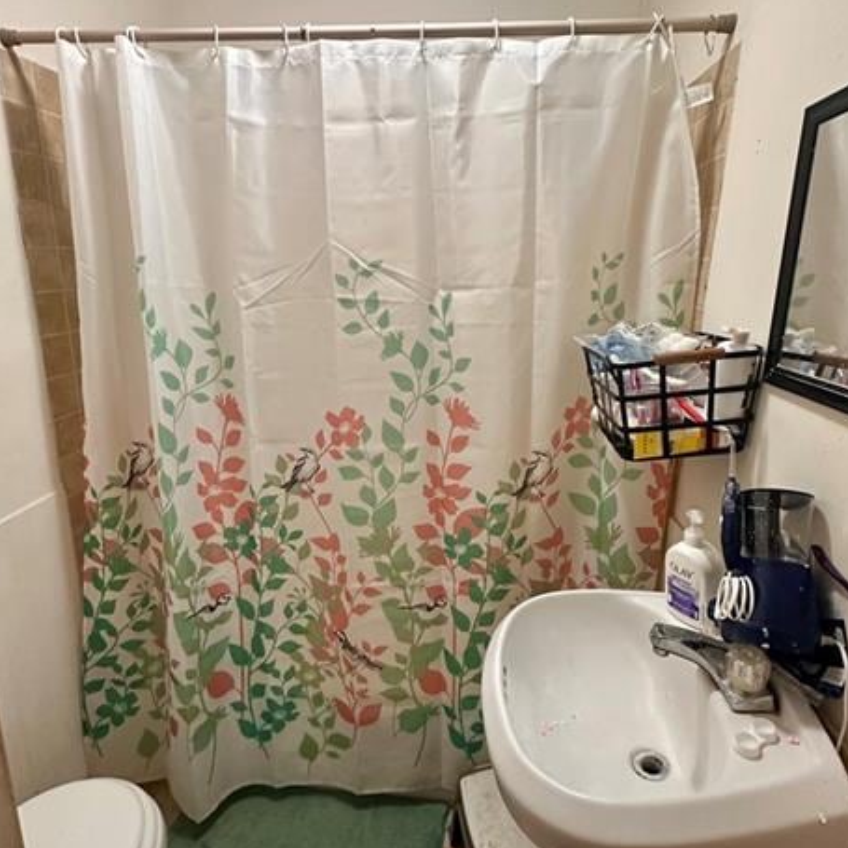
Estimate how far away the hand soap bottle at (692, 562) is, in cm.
94.1
